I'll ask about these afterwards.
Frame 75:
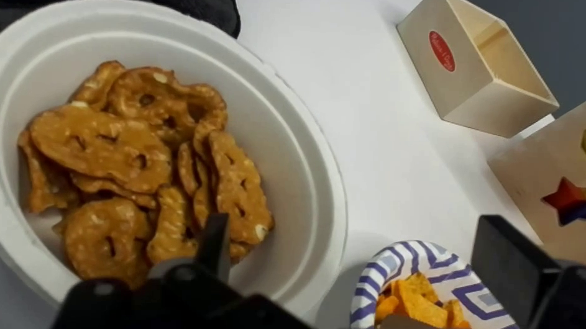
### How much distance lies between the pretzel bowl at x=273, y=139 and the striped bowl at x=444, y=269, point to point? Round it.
0.14 m

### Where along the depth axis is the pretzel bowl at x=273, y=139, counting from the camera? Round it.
0.24 m

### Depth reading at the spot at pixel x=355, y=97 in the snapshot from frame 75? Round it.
0.39 m

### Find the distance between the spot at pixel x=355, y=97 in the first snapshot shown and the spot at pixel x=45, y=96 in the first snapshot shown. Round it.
0.26 m

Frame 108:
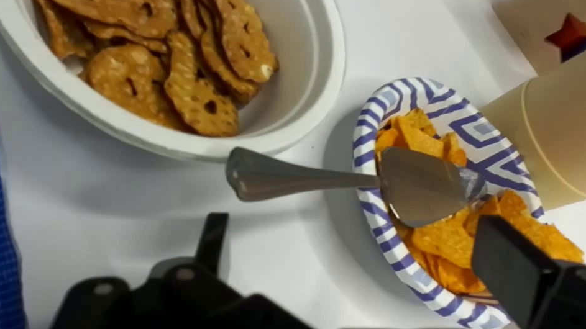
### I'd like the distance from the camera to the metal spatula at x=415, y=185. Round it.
0.26 m

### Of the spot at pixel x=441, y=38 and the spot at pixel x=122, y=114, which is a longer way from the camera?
the spot at pixel x=441, y=38

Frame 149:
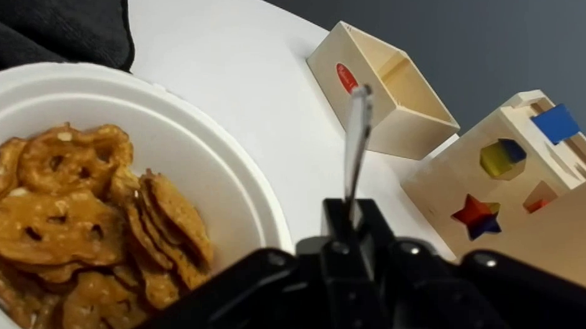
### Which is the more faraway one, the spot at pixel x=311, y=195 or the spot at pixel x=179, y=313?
the spot at pixel x=311, y=195

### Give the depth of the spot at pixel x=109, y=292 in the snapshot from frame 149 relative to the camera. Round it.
0.19 m

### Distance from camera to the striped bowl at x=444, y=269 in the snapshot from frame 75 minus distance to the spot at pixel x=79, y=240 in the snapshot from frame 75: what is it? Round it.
0.12 m

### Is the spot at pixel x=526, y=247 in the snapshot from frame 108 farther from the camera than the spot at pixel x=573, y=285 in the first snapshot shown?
yes

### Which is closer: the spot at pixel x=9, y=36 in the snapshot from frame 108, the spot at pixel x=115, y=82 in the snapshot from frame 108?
the spot at pixel x=9, y=36 in the snapshot from frame 108

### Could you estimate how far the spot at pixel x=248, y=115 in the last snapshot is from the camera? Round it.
0.39 m

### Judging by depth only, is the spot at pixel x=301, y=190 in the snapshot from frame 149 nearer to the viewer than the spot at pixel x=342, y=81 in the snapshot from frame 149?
yes

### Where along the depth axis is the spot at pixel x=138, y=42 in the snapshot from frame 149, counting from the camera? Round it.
0.36 m

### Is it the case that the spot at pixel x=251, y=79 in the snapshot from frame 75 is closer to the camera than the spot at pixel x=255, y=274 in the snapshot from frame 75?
no

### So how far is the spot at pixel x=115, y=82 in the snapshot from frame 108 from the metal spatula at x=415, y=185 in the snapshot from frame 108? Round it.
0.17 m

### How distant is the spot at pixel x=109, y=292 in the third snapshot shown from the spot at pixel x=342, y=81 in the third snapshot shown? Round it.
0.37 m

